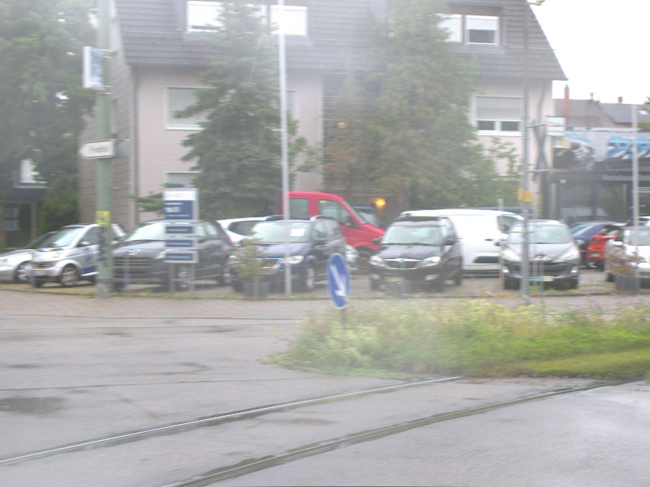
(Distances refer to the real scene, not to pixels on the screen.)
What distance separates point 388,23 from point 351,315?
3323 cm

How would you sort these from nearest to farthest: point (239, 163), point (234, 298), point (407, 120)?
point (234, 298) → point (239, 163) → point (407, 120)

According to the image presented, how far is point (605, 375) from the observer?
43.6ft

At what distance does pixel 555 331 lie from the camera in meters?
16.0

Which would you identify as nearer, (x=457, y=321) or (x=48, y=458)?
(x=48, y=458)

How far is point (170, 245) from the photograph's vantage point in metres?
30.0

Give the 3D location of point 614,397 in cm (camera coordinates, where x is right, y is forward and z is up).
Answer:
(250, 1201, -132)

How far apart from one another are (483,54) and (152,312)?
28945mm

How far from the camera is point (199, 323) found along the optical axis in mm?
20877

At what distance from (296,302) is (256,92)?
1793 cm

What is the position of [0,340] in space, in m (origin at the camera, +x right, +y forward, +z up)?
(-4.10, 17.65, -1.22)

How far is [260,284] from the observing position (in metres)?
27.9

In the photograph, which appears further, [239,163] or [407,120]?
[407,120]

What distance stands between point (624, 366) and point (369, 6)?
38789 mm

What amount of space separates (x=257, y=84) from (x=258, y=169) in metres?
2.57

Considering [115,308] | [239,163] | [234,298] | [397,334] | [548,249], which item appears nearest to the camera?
[397,334]

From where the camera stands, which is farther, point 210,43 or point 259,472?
point 210,43

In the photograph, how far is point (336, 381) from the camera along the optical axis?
42.6ft

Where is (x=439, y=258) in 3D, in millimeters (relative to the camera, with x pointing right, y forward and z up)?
(2429, 29540, -320)

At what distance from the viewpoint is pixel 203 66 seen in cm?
4742

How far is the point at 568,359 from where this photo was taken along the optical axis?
14221 millimetres

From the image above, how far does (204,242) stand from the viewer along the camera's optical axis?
2845 cm

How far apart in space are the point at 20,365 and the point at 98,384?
86.0 inches
